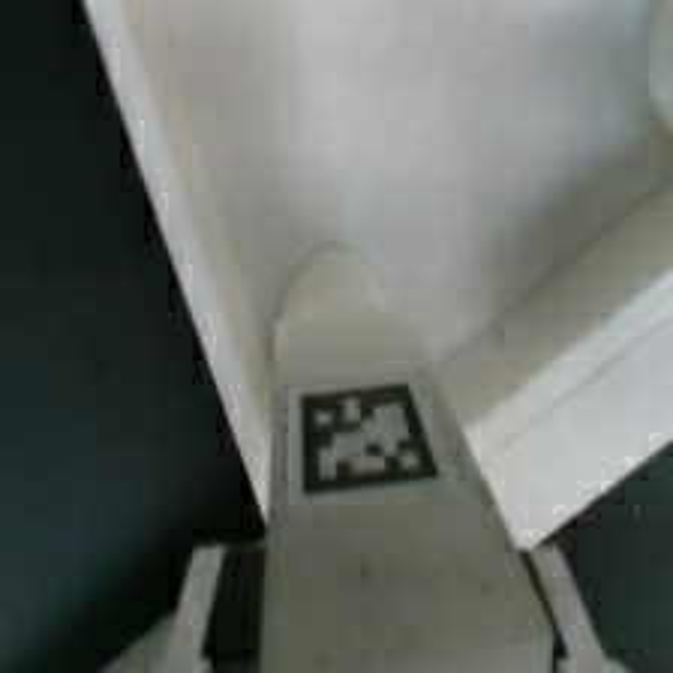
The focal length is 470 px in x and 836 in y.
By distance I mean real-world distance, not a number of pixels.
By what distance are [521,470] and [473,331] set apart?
0.030 metres

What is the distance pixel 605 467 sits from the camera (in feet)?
0.416

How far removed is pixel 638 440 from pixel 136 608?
0.154 metres

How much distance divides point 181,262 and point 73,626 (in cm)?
9.7

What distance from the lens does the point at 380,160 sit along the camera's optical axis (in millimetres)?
134

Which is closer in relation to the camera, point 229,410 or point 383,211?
point 229,410

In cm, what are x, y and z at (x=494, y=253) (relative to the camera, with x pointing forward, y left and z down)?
(14.2, -4.6, -1.3)

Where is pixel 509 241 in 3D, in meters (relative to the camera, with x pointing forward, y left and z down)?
(0.141, -0.050, -0.015)

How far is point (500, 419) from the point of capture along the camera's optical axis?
122 millimetres

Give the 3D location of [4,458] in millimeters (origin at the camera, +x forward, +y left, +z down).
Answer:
(145, 103, 22)

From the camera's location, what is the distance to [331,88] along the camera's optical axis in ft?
0.426

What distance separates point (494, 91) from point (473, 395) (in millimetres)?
48

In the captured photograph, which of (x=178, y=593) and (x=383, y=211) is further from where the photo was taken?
(x=178, y=593)

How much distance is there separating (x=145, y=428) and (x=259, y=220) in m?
0.052

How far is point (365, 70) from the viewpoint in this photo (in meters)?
0.130

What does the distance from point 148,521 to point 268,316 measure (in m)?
0.056

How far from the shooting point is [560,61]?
0.133 meters

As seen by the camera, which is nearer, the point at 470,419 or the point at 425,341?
the point at 470,419

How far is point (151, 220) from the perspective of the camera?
0.135 metres

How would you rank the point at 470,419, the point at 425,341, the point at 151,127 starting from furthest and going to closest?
the point at 425,341 → the point at 470,419 → the point at 151,127

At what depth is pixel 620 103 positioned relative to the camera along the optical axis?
13.6cm

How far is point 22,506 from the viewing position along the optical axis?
14.9 centimetres

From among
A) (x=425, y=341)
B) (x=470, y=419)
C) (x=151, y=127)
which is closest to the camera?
(x=151, y=127)
